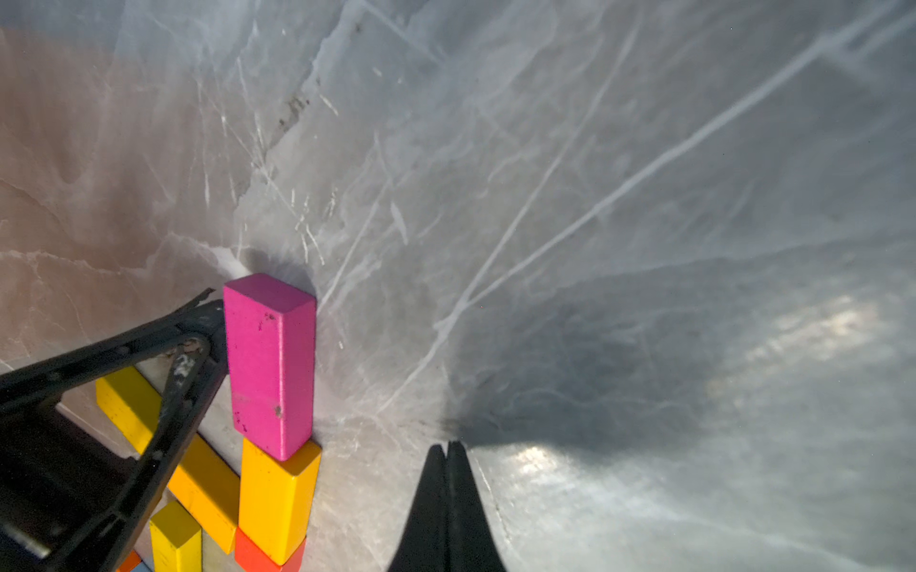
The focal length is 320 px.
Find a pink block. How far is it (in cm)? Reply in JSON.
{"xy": [268, 311], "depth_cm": 10.3}
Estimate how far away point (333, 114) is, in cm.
9.1
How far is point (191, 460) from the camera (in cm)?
17.1
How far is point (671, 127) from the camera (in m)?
0.061
